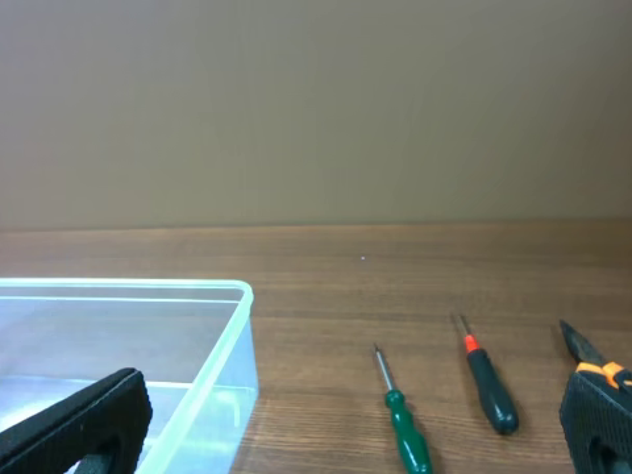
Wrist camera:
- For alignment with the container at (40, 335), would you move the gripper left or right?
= left
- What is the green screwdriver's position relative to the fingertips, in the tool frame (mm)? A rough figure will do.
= right 35; down 168; forward 123
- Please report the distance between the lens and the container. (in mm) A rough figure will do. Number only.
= 351
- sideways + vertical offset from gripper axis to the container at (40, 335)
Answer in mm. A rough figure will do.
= left 265; down 150
